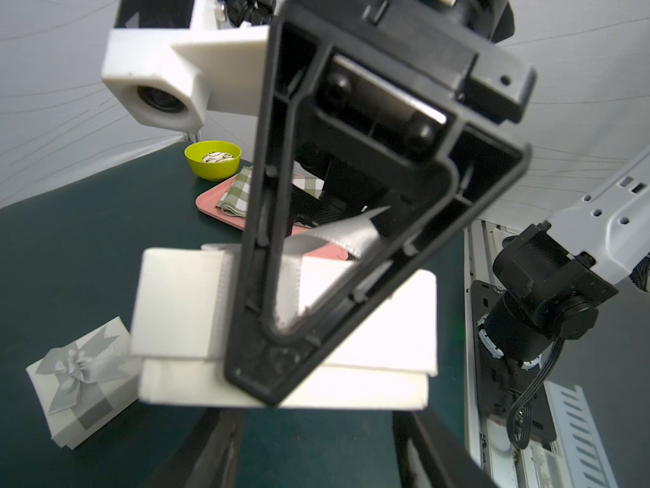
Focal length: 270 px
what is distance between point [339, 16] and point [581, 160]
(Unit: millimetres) My estimate is 627 mm.
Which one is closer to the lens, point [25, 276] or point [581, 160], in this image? Point [25, 276], it seems.
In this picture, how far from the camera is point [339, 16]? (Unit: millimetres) Looks like 63 mm.
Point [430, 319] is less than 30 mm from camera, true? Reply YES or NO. NO
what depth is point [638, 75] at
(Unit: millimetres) I'd estimate 413 mm.
